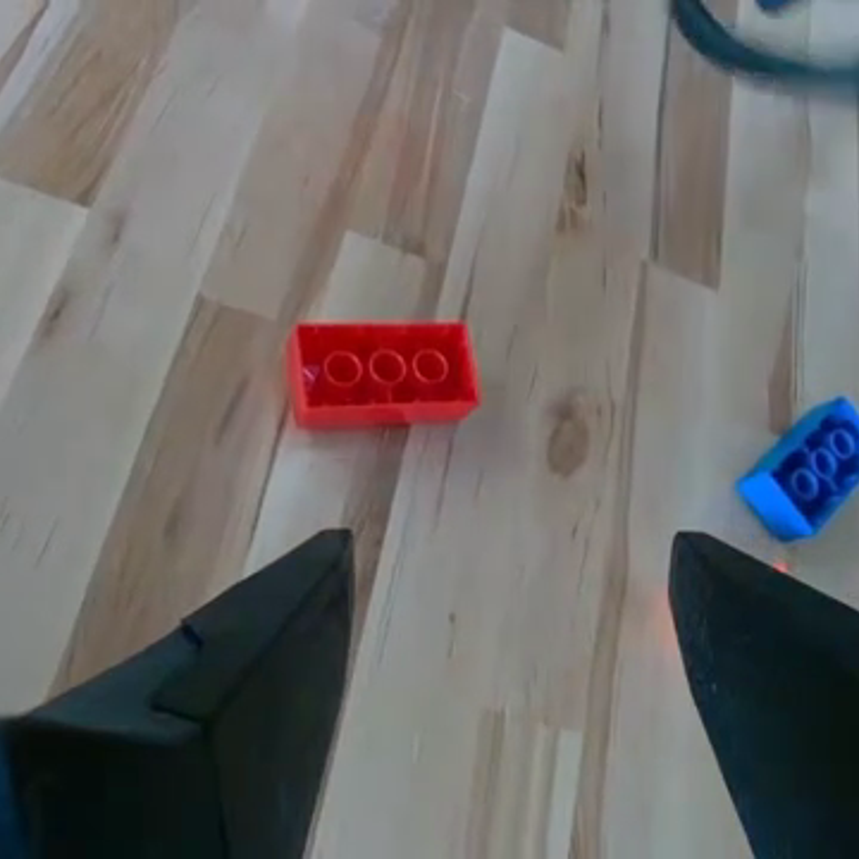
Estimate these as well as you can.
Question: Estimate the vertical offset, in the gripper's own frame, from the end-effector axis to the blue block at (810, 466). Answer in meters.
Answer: Down by 0.069 meters.

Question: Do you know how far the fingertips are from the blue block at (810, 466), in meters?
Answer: About 0.263 meters.

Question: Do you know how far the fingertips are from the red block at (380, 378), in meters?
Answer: About 0.170 meters.

